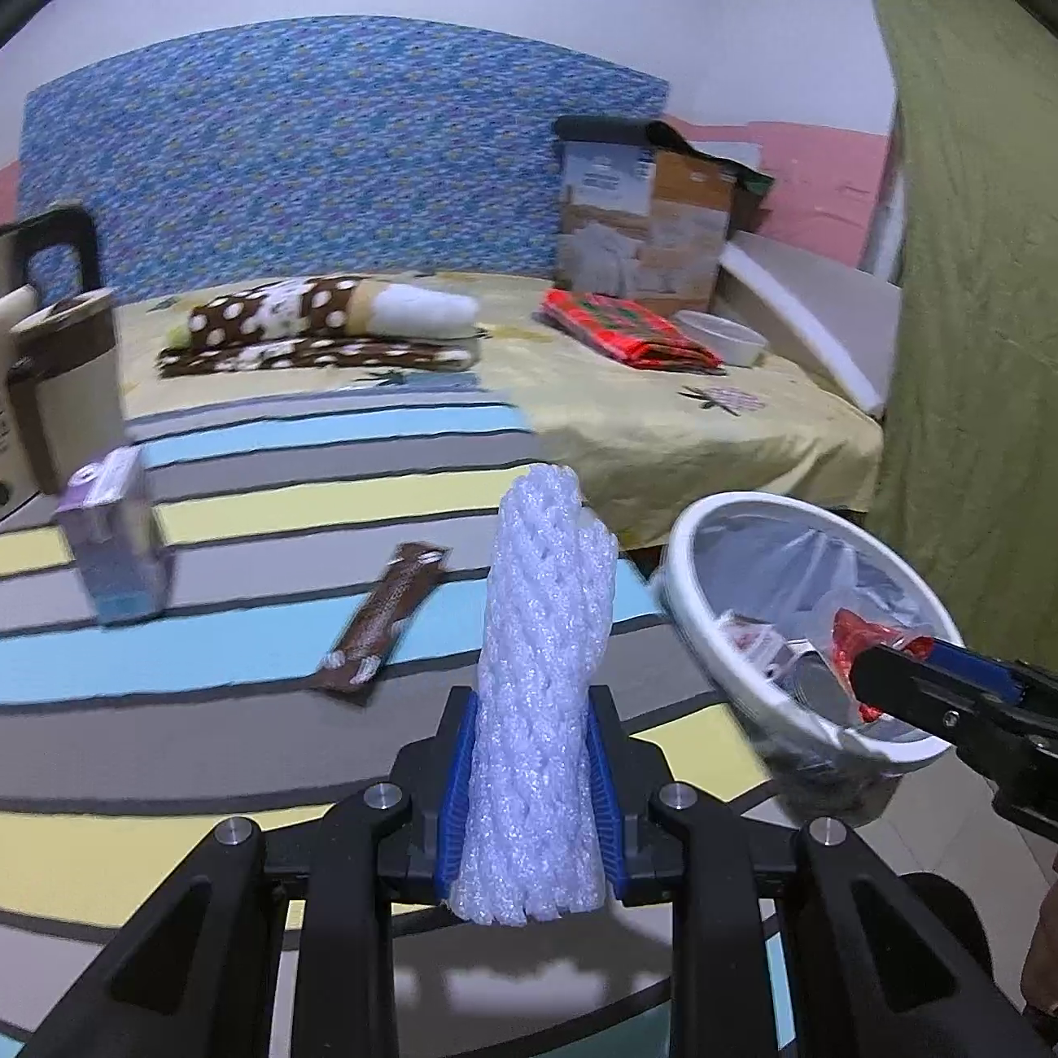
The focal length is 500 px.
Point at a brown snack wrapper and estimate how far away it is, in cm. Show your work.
Pixel: (385, 618)
Opposite edges: (358, 605), (403, 634)
Apparent size = √((403 − 358)² + (634 − 605)²) = 54 px
True size ≈ 2.4 cm
Depth = focal length × true size / apparent size = 500 × 2.4 / 54 = 22.2 cm
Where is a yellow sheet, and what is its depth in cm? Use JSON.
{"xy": [661, 406], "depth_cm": 69.0}
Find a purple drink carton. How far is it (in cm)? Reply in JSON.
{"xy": [115, 544], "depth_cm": 16.1}
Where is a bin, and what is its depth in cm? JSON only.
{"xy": [694, 618], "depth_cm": 24.6}
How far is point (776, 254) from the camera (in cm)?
101.0
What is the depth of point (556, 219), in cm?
125.0
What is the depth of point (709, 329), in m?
1.102
